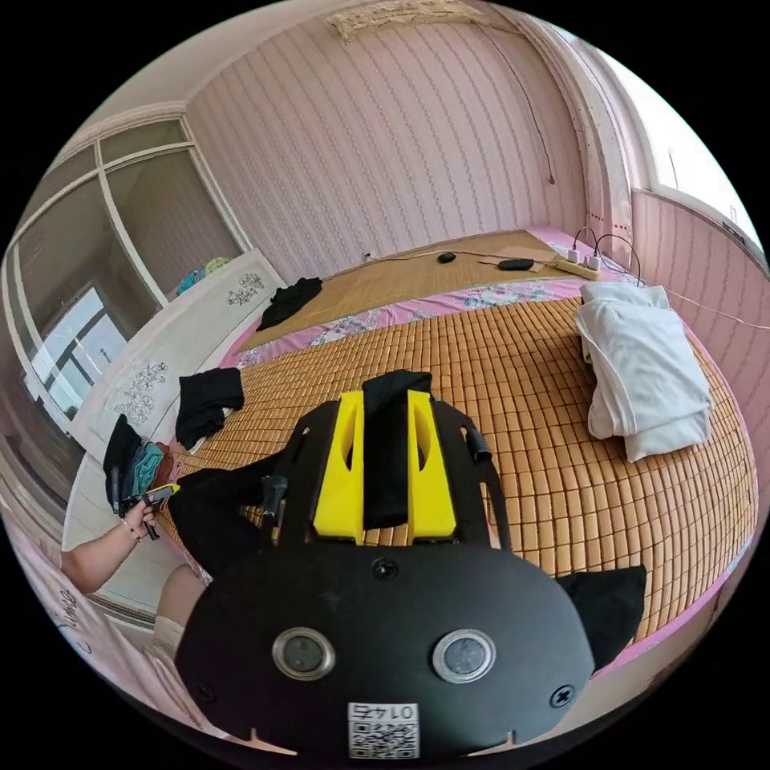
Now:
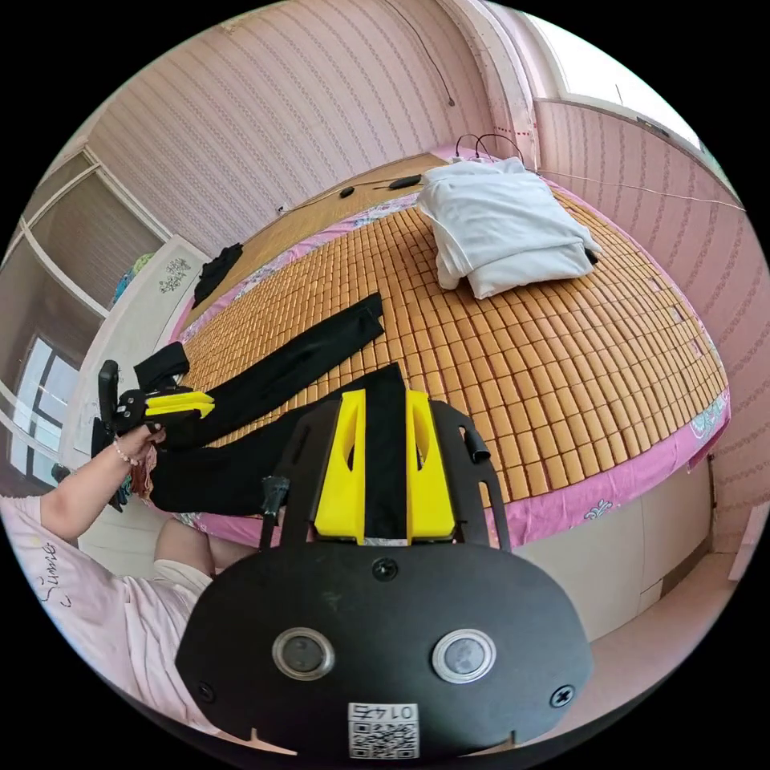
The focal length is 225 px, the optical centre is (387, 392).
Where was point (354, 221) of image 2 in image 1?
[465, 299]
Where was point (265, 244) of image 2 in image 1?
[349, 289]
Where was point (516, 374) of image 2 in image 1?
[643, 550]
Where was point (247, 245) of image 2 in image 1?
[327, 284]
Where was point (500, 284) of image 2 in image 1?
[652, 452]
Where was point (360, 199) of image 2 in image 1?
[465, 271]
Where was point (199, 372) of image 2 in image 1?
[256, 420]
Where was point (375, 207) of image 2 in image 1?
[487, 287]
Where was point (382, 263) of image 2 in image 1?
[515, 373]
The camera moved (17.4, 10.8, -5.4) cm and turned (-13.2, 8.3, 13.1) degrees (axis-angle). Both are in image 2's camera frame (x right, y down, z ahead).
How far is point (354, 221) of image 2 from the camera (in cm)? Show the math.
In image 1: (465, 299)
Lens distortion: too large to triangulate
Depth: about 61.5 cm
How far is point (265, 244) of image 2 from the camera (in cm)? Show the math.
In image 1: (349, 289)
Lens distortion: too large to triangulate
Depth: about 93.2 cm
